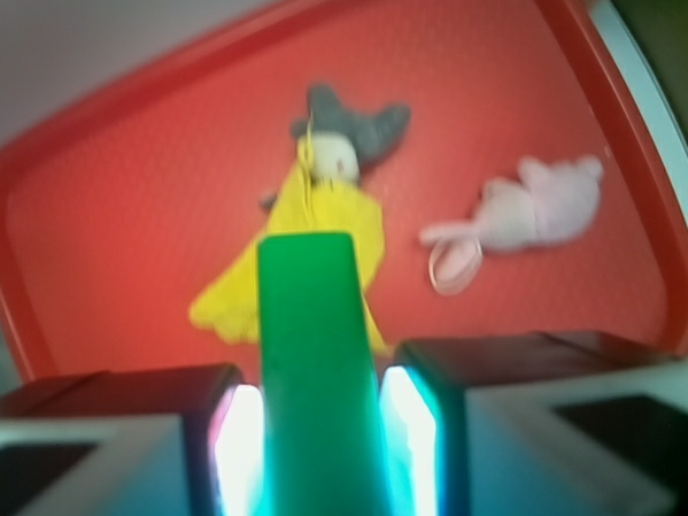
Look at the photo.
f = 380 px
Along the camera's viewing axis, the spot at x=628, y=77 is 234 mm out.
The distance from the camera to the spot at x=450, y=99 is 229 mm.
Measured point to point, the spot at x=388, y=53 and the spot at x=450, y=99 are 47 mm apart.
The distance from the camera to the spot at x=35, y=276 is 231 mm.
The z-distance from the camera to the spot at x=337, y=32 is 230 mm.
